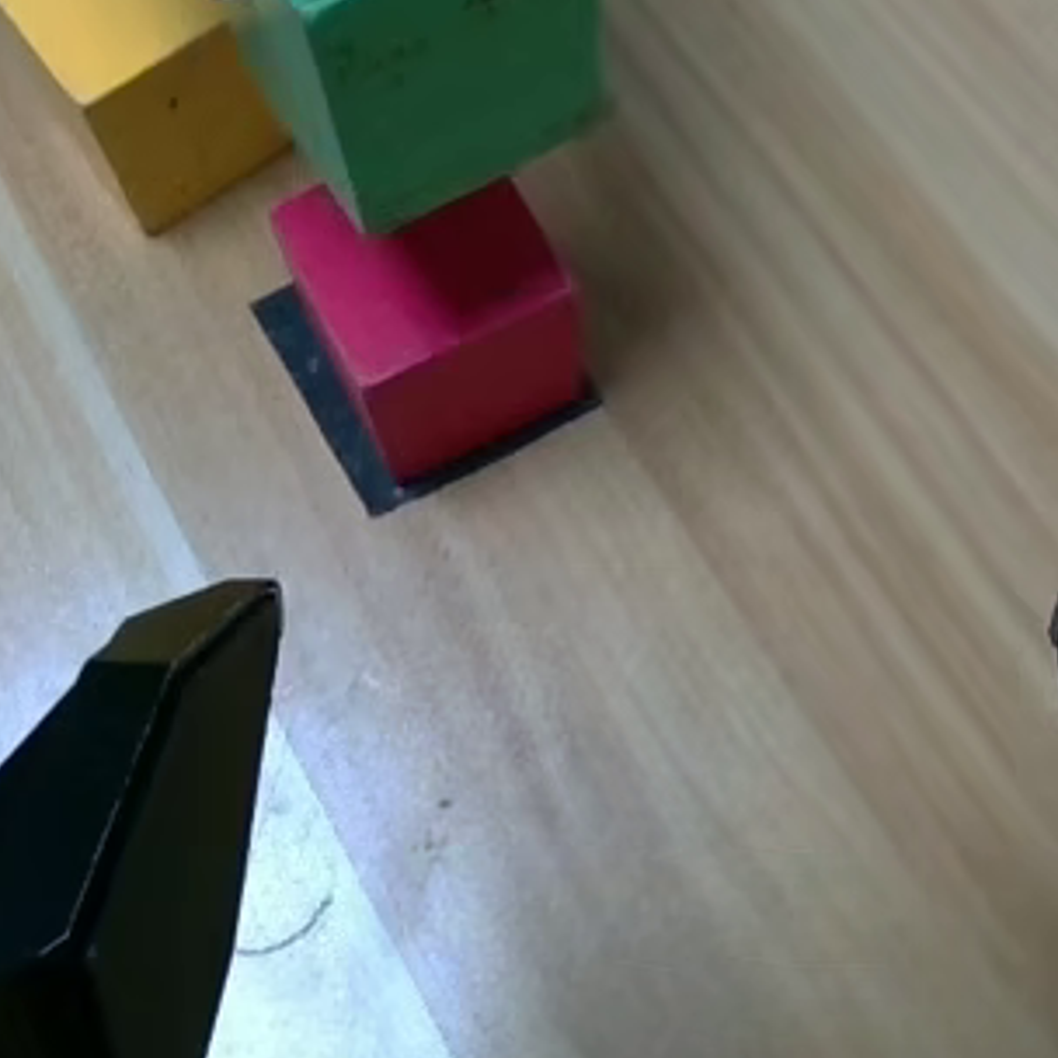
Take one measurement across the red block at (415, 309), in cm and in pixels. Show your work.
True size ≈ 4.0 cm
Edge pixels: (327, 352), (547, 247)
Size in the image = √((547 − 327)² + (352 − 247)²) = 244 px
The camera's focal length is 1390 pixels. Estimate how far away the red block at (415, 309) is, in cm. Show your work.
Depth = focal length × true size / size in the image = 1390 × 4.0 / 244 = 22.8 cm
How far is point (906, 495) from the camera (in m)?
0.251
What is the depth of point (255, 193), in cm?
28.1
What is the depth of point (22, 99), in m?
0.292
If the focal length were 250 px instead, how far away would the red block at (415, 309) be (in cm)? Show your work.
Depth = focal length × true size / size in the image = 250 × 4.0 / 244 = 4.1 cm
